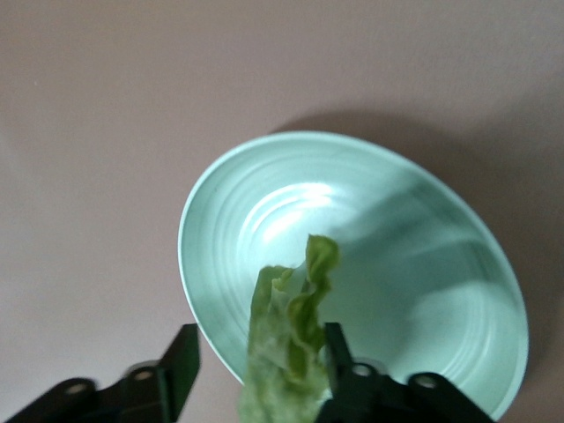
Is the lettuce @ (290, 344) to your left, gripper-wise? no
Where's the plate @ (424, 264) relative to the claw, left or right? right
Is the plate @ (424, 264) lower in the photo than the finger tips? no
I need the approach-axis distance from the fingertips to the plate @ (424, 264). ~0.8 cm
